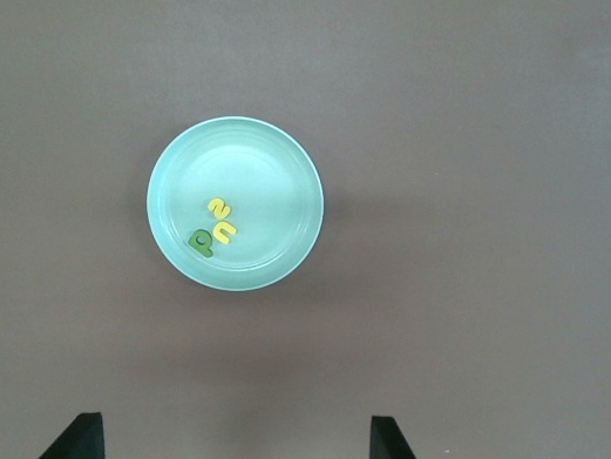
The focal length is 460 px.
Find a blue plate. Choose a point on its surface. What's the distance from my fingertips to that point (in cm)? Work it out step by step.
Where the fingertips would meet: pixel (241, 427), depth ≈ 16.4 cm
Blue plate: pixel (236, 193), depth ≈ 52.8 cm
Forward = object depth − fingertip depth = 52.8 − 16.4 = 36.4 cm
Right of the fingertips ≈ -3.0 cm
Down from the fingertips ≈ -14.0 cm
Straight-line distance = √(forward² + right² + down²) = √(36.4² + (-3.0)² + (-14.0)²) = 39.1 cm
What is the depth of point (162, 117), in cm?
50.4
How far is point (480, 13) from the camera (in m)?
0.481
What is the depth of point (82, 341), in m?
0.577
